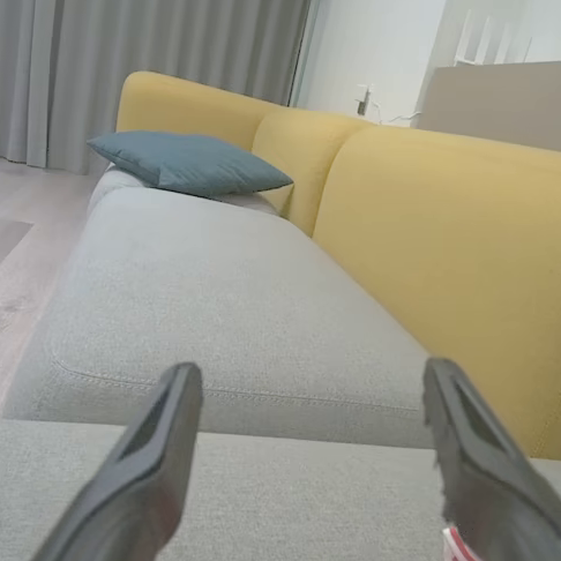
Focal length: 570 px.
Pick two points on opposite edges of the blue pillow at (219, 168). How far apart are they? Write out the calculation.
Actual size ≈ 63.5 cm
Opposite edges: (91, 147), (291, 180)
Size in pixels = √((291 - 91)² + (180 - 147)²) = 203 px
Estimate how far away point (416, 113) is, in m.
1.86
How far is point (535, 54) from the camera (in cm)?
166.8
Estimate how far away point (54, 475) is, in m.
0.36
